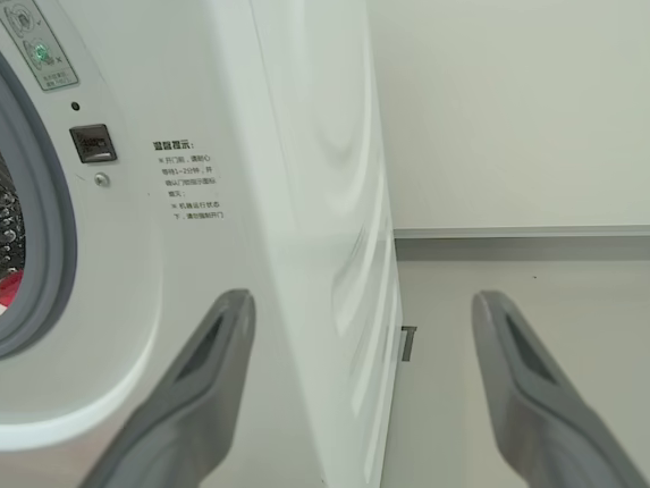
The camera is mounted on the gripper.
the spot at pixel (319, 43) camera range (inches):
16.8
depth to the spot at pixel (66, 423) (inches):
16.9
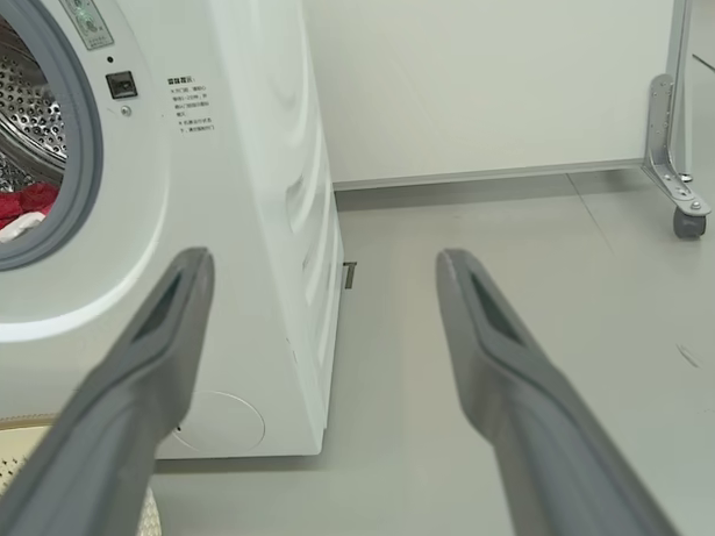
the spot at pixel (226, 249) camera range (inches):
19.8
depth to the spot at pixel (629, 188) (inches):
45.8
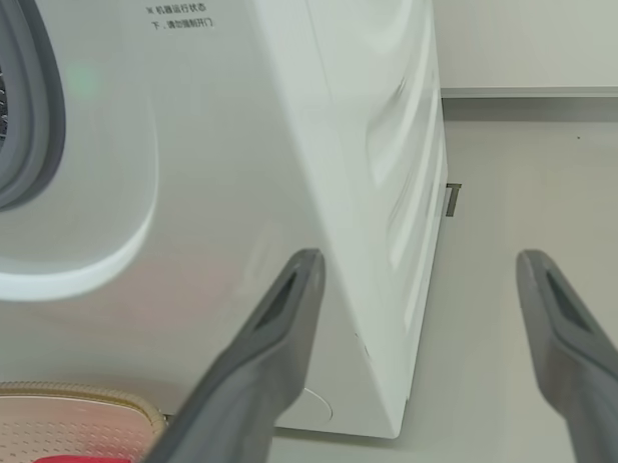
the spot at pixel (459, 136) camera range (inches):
35.1
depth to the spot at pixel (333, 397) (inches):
17.1
